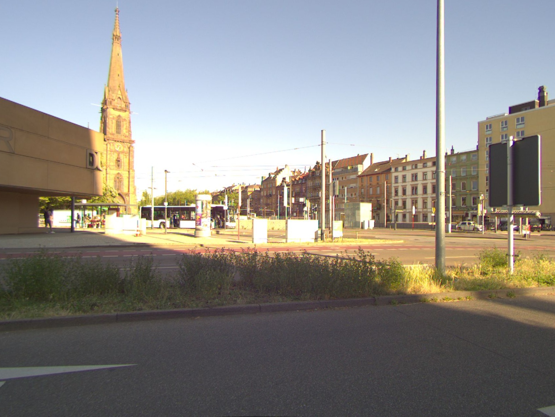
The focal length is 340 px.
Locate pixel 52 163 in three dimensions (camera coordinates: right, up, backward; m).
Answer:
(-14.70, 2.78, -21.50)

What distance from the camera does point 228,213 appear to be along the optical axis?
39558 mm

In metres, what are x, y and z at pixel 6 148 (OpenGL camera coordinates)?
(-15.35, 3.25, -18.50)

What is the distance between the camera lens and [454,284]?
6.90 m

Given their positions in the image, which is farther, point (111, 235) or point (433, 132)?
point (111, 235)

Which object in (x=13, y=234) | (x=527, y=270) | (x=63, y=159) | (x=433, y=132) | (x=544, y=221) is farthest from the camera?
(x=544, y=221)

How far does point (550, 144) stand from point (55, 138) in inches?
3160

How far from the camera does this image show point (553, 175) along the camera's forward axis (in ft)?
219

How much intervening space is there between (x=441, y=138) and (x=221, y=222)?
3474 centimetres

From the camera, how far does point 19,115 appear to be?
63.2ft

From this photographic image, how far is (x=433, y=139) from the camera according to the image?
795 cm

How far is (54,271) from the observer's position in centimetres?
572

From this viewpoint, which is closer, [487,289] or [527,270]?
[487,289]

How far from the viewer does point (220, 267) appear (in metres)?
6.78

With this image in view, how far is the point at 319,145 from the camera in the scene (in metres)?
23.3

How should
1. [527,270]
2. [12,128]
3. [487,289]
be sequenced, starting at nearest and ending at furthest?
[487,289] < [527,270] < [12,128]

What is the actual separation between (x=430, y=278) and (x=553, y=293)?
7.09 ft

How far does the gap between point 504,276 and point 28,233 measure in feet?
85.6

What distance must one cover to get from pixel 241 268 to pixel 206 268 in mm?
900

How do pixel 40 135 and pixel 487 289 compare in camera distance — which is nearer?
pixel 487 289

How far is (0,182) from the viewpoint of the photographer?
1824cm

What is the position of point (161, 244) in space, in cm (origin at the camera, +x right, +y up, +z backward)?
(-583, -172, -1678)

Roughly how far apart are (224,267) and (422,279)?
3.87 meters
